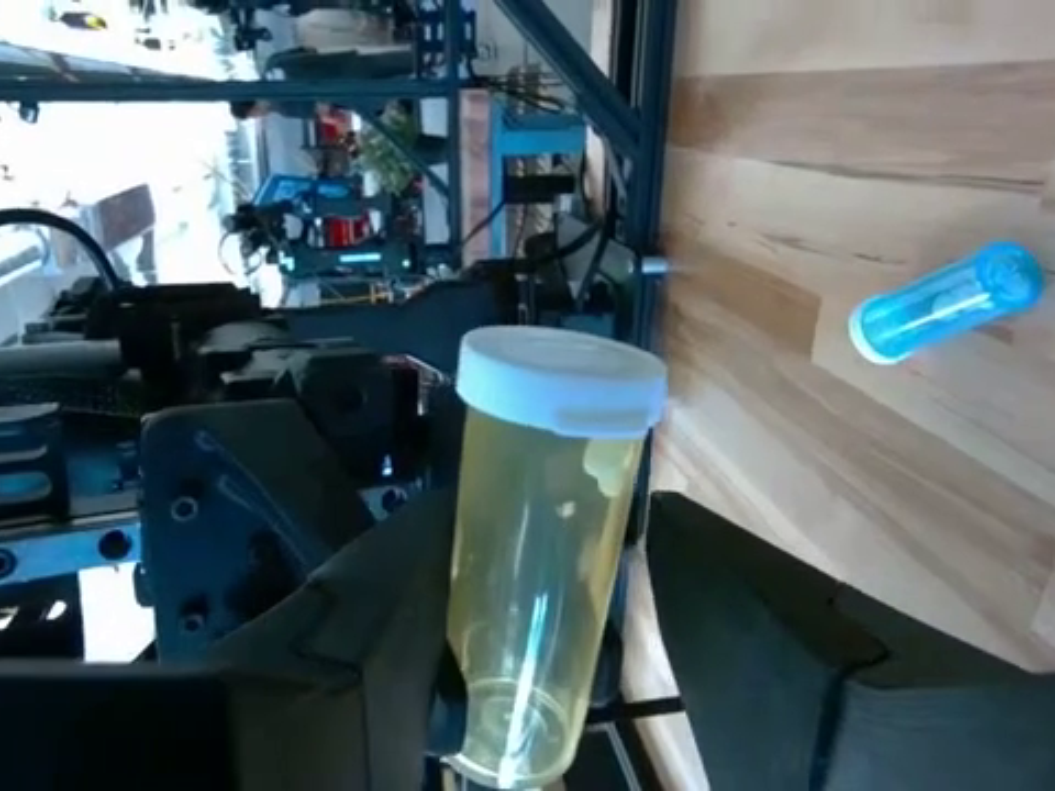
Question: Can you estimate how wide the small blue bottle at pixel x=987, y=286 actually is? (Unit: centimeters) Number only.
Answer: 2.4

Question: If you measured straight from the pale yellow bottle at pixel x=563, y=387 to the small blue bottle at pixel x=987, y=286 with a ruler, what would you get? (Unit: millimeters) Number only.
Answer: 207

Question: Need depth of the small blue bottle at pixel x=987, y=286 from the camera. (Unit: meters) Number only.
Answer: 0.228

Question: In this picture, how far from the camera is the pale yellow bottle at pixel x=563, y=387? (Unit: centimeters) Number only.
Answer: 9.1

